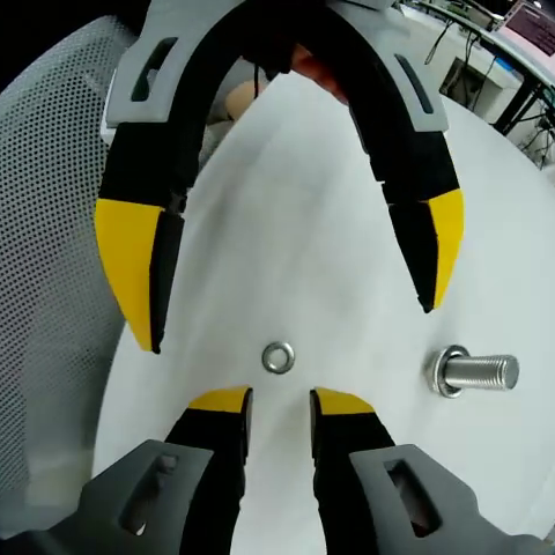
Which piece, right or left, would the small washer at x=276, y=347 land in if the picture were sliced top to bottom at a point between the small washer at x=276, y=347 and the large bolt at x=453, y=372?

Left

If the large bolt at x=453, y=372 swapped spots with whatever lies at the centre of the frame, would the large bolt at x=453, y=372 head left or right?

Left

